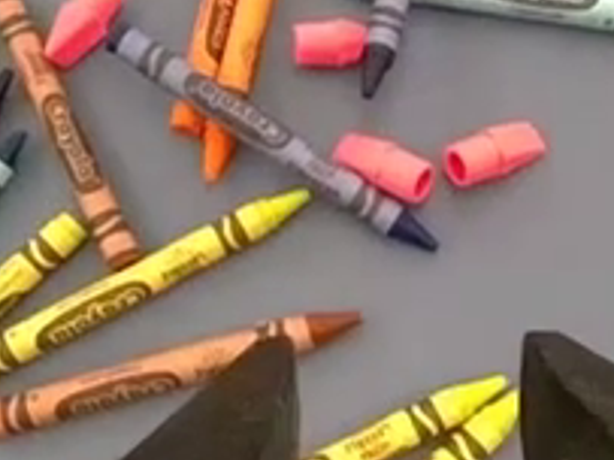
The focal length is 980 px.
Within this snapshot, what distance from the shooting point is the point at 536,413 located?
98 mm

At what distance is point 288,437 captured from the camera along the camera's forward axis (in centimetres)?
9.4

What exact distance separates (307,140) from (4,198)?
0.252 feet

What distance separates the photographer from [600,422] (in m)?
0.081

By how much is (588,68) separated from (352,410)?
0.343 feet

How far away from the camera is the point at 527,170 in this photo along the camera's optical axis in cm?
24.1

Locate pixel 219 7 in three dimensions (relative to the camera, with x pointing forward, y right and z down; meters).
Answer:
(0.252, -0.022, -0.057)

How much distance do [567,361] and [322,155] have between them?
0.151 meters

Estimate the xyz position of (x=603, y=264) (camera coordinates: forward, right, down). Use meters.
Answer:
(0.233, 0.070, 0.008)

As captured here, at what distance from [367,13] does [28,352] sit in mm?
120

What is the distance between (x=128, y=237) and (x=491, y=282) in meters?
0.086

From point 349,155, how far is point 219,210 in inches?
1.35

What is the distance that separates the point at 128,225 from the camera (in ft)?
0.780

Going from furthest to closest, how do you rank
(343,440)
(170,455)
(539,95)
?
(539,95) > (343,440) > (170,455)

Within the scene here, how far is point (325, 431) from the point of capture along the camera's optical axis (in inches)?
8.81

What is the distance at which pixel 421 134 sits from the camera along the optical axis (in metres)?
0.245

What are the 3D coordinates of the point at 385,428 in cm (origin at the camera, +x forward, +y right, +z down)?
(21.7, 1.7, 4.4)

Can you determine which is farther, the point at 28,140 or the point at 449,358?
the point at 28,140

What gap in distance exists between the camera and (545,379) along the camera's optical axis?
9.4 cm

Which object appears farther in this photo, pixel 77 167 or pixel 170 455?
pixel 77 167

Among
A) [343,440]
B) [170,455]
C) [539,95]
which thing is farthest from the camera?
[539,95]

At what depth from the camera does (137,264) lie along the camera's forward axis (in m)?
0.233
